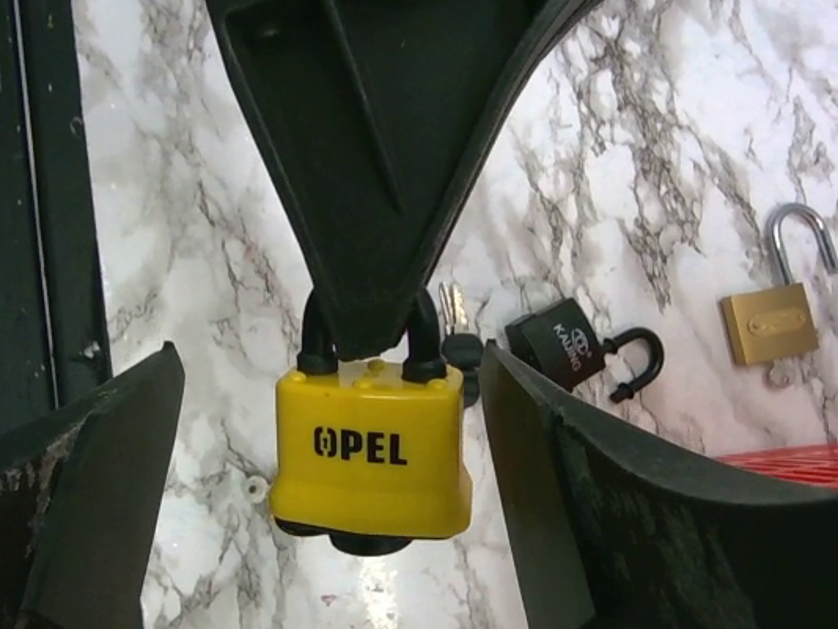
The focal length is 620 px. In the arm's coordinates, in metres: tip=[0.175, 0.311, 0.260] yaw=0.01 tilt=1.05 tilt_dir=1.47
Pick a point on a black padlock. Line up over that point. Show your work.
Black padlock: pixel (563, 343)
Going straight down, the gripper lands at: (329, 364)
Error right in the image ≈ 0.185 m
Error up in the image ≈ 0.020 m
Image right, in the arm's axes = (cos(yaw), sin(yaw)) = (cos(0.01), sin(0.01)) = (1.000, 0.010)
Image up, in the arm's axes = (-sin(yaw), cos(yaw)) = (-0.010, 1.000)
Move = error right * image right + error up * image up = 0.185 * (1.000, 0.010) + 0.020 * (-0.010, 1.000) = (0.185, 0.022) m
Target = tip + move = (0.175, 0.311) + (0.185, 0.022) = (0.360, 0.333) m
Length of the move = sqrt(0.185^2 + 0.022^2) = 0.186 m
Lined up before moving (within 0.02 m)? 0.186 >= 0.02, so no
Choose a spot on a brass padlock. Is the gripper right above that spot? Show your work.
Brass padlock: pixel (768, 320)
Going straight down, the gripper lands at: (329, 364)
Error right in the image ≈ 0.352 m
Error up in the image ≈ 0.037 m
Image right, in the arm's axes = (cos(yaw), sin(yaw)) = (cos(0.01), sin(0.01)) = (1.000, 0.010)
Image up, in the arm's axes = (-sin(yaw), cos(yaw)) = (-0.010, 1.000)
Move = error right * image right + error up * image up = 0.352 * (1.000, 0.010) + 0.037 * (-0.010, 1.000) = (0.352, 0.041) m
Target = tip + move = (0.175, 0.311) + (0.352, 0.041) = (0.527, 0.352) m
Length of the move = sqrt(0.352^2 + 0.041^2) = 0.354 m
Lined up (within 0.02 m)? 0.354 >= 0.02, so no
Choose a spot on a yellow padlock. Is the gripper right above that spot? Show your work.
Yellow padlock: pixel (367, 445)
Going straight down, the gripper lands at: (329, 364)
Error right in the image ≈ 0.008 m
Error up in the image ≈ -0.019 m
Image right, in the arm's axes = (cos(yaw), sin(yaw)) = (cos(0.01), sin(0.01)) = (1.000, 0.010)
Image up, in the arm's axes = (-sin(yaw), cos(yaw)) = (-0.010, 1.000)
Move = error right * image right + error up * image up = 0.008 * (1.000, 0.010) + (-0.019) * (-0.010, 1.000) = (0.008, -0.019) m
Target = tip + move = (0.175, 0.311) + (0.008, -0.019) = (0.183, 0.292) m
Length of the move = sqrt(0.008^2 + (-0.019)^2) = 0.021 m
Lined up (within 0.02 m)? 0.021 >= 0.02, so no
